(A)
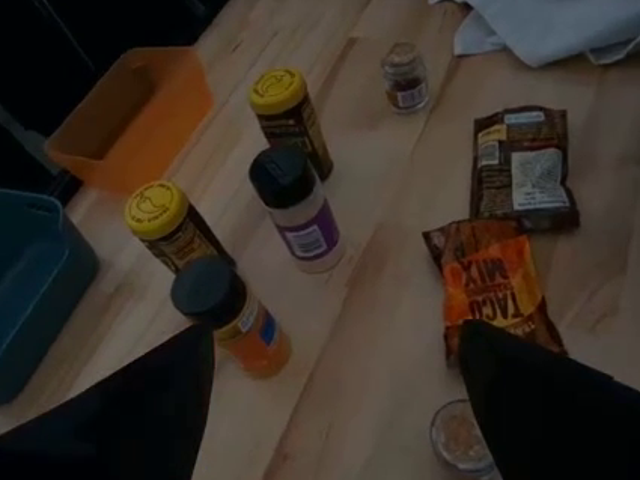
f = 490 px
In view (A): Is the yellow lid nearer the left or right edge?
left
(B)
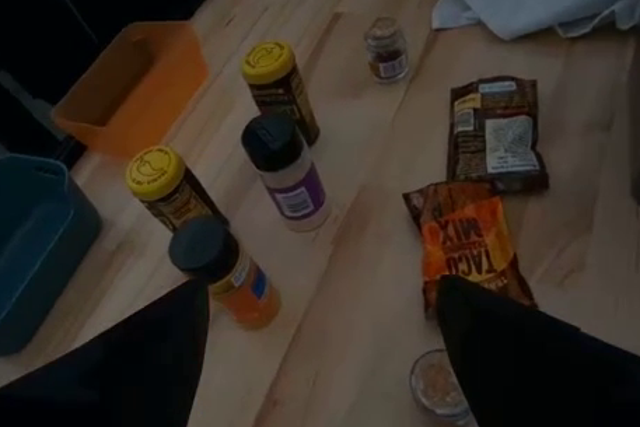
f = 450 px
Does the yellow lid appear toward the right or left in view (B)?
left
